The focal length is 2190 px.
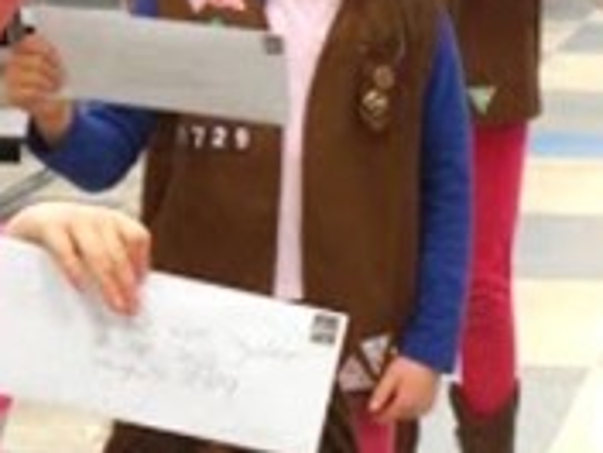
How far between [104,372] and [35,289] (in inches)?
3.3

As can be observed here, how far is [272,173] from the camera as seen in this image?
8.28 ft

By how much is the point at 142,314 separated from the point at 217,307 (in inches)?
2.3

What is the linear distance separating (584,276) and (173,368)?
11.0 ft

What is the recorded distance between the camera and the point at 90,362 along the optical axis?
1.76 metres

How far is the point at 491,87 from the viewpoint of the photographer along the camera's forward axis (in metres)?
3.25

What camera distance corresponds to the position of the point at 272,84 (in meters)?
2.35

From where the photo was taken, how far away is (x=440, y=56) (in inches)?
102

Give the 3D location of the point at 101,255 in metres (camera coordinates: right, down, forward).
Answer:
(-0.15, 0.02, 1.72)

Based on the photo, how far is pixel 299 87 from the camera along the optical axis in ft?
8.24

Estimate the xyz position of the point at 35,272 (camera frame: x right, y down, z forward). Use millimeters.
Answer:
(-201, 35, 1747)

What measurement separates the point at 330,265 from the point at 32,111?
380mm

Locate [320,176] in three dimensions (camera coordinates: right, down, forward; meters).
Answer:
(0.02, -0.06, 2.53)

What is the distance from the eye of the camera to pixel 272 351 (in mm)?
1741

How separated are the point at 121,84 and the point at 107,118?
19 centimetres

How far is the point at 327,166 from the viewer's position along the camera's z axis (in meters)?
2.53

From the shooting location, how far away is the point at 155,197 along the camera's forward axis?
2606 mm
